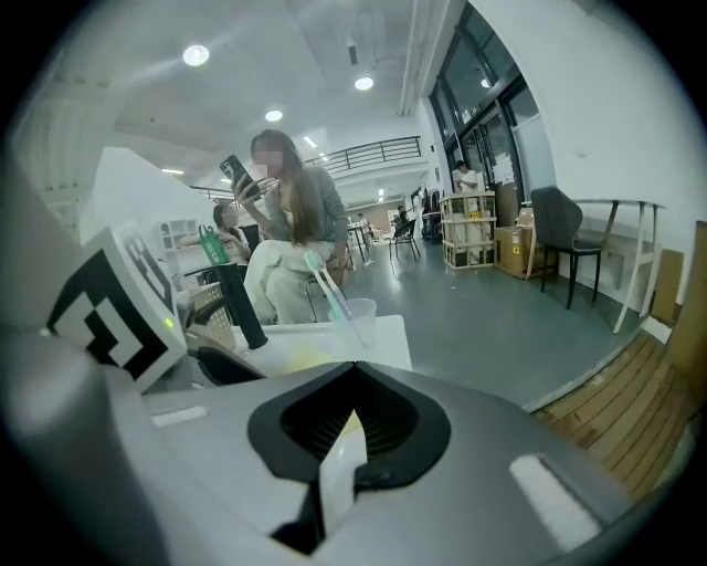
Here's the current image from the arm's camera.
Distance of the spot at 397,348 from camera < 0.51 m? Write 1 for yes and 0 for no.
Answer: 1
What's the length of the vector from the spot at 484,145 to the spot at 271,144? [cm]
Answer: Approximately 364.7 cm
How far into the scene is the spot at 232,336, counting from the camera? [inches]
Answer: Approximately 12.0 in
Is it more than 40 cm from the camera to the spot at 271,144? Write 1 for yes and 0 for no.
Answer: 1
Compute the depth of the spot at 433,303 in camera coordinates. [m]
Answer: Approximately 1.325 m
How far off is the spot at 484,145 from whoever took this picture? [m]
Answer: Approximately 2.101 m
